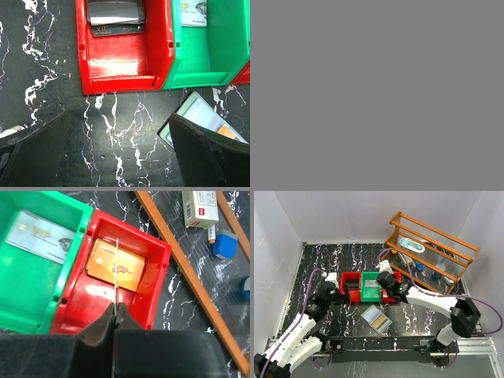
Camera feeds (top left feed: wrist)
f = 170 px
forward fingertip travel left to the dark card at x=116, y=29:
6.9 in
